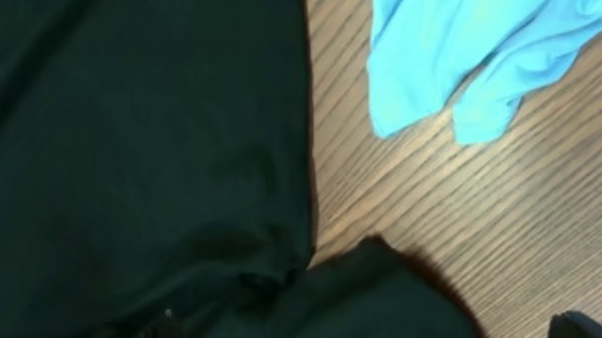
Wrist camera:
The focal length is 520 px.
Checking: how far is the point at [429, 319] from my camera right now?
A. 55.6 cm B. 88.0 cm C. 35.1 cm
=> C. 35.1 cm
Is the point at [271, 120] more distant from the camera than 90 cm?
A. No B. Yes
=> A. No
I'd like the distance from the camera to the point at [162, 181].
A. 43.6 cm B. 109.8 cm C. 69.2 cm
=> A. 43.6 cm
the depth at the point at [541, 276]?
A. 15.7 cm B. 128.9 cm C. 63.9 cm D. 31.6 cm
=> D. 31.6 cm
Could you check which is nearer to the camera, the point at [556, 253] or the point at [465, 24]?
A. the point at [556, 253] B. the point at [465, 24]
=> B. the point at [465, 24]
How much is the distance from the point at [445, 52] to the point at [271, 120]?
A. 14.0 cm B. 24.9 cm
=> A. 14.0 cm
